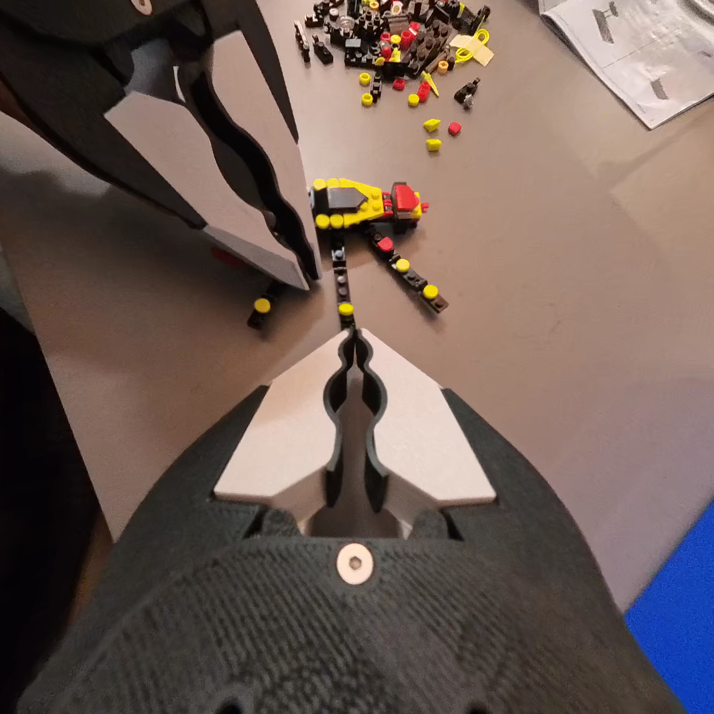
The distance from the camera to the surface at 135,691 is 0.038 m.
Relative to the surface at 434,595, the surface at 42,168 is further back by 0.144 m.
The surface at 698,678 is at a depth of 0.113 m.
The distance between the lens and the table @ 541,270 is 0.196 m.
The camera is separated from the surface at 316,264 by 0.167 m.
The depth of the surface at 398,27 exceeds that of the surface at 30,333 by 0.056 m.
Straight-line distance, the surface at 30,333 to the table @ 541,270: 0.317 m.
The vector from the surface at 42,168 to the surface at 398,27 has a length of 0.273 m.
